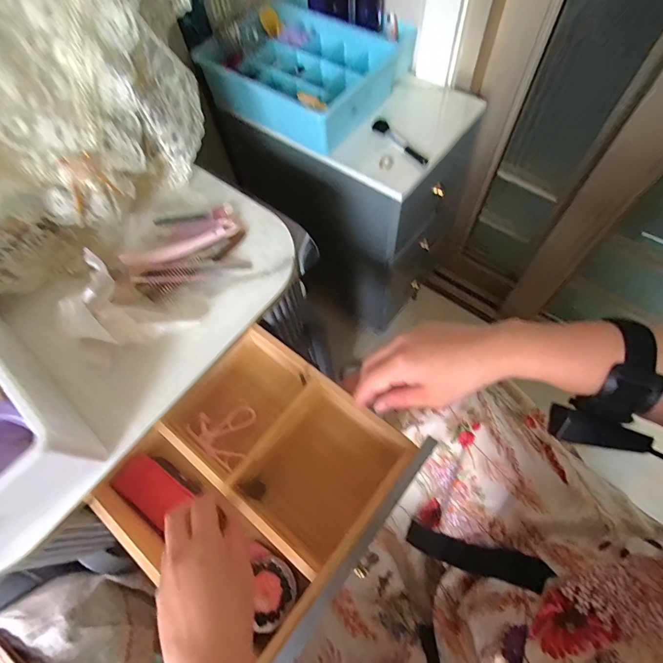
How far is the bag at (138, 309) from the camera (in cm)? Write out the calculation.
Edges: (83, 256), (208, 310)
Actual size across the view ≈ 14.1 cm
Size in pixels = √((208 − 83)² + (310 − 256)²) = 136 px
Focal length ≈ 380 px
Distance from the camera = focal length × actual size ÷ size in pixels = 380 × 14.1 ÷ 136 = 39.4 cm
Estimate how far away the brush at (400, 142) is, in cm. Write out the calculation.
Edges: (374, 122), (428, 160)
Actual size across the view ≈ 10.5 cm
Size in pixels = √((428 − 374)² + (160 − 122)²) = 66 px
Distance from the camera = focal length × actual size ÷ size in pixels = 380 × 10.5 ÷ 66 = 60.5 cm
